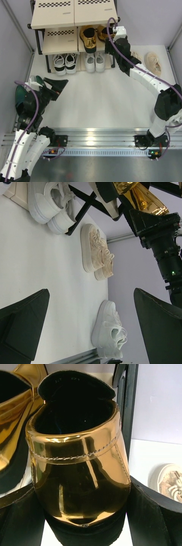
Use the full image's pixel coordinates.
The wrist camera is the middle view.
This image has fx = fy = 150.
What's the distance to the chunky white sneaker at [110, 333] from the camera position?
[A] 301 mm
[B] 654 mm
B
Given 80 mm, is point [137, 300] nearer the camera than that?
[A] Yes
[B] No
B
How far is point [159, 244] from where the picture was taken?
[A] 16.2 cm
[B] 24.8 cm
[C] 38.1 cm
C
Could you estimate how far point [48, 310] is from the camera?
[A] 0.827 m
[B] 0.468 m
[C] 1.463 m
B
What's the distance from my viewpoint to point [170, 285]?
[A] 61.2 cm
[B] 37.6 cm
B
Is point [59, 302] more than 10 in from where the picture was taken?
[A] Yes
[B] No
A
